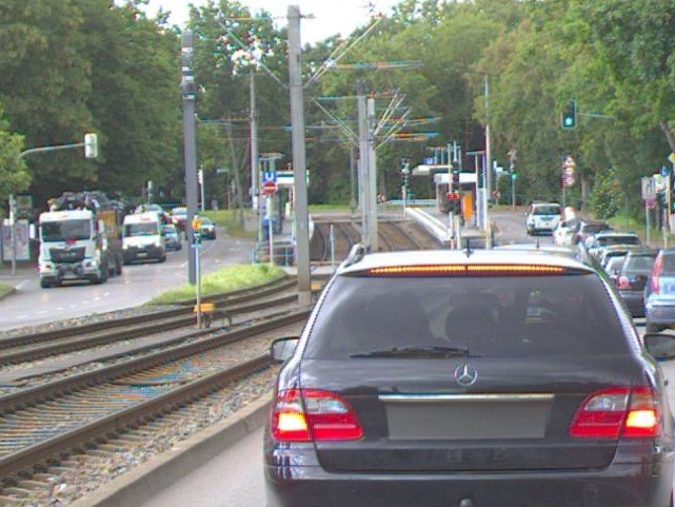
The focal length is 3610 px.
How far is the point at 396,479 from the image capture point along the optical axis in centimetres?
1445

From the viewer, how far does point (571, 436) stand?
14.4 metres

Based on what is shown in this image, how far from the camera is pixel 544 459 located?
14.5 meters

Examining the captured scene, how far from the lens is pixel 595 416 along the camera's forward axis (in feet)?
47.3

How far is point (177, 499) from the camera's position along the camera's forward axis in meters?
21.2

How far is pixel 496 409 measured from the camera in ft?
47.7

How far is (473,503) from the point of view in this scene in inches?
567

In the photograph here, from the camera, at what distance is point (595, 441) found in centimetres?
1444
